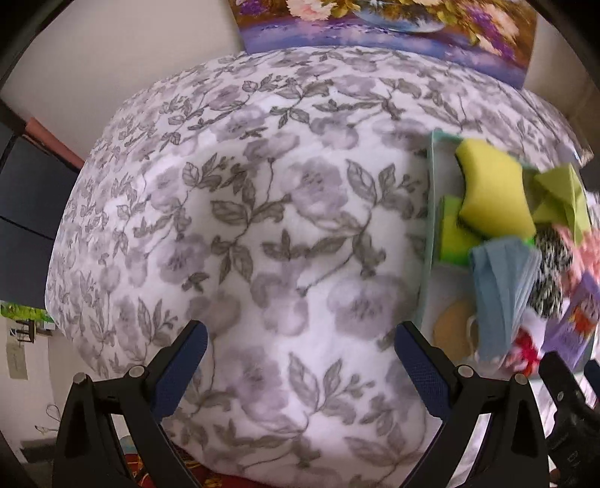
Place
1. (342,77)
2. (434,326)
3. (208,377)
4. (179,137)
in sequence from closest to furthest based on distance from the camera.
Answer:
(434,326), (208,377), (342,77), (179,137)

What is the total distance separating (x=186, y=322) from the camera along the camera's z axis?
0.718 ft

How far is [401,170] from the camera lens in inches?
8.30

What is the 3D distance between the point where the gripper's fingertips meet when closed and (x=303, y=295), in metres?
0.071

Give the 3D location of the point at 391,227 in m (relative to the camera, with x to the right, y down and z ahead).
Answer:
(0.085, -0.028, 0.200)

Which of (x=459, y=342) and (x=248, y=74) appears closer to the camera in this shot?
(x=459, y=342)

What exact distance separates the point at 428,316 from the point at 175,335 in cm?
25.4

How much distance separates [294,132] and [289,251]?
150 mm

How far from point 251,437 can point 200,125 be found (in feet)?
1.375

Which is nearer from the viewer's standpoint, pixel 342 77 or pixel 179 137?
pixel 342 77

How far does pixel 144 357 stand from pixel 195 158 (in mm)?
272

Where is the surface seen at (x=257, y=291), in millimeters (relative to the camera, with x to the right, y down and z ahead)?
(-39, 31, 211)

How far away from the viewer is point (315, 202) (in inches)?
8.71

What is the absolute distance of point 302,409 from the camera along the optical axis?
0.175m

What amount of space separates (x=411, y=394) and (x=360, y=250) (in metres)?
0.139

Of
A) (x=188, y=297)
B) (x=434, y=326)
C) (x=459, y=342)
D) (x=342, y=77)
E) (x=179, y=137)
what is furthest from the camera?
(x=179, y=137)

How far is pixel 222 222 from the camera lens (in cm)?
23.8

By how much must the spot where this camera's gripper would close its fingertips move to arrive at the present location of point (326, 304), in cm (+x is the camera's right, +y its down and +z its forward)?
(2.4, 0.5, 6.5)

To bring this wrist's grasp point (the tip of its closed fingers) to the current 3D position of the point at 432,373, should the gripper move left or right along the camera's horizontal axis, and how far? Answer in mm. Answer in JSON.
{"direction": "right", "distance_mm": 50}

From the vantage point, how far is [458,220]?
0.529 feet

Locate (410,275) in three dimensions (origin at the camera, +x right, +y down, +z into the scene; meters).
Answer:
(0.098, 0.015, 0.186)

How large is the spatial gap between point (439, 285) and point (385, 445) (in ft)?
0.517

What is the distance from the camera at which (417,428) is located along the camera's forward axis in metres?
0.147

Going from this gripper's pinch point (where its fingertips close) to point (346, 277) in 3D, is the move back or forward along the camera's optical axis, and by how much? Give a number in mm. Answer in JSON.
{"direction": "forward", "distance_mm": 67}

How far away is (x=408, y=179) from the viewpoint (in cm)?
20.7

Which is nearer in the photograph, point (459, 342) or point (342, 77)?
point (459, 342)

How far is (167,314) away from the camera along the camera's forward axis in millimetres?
227
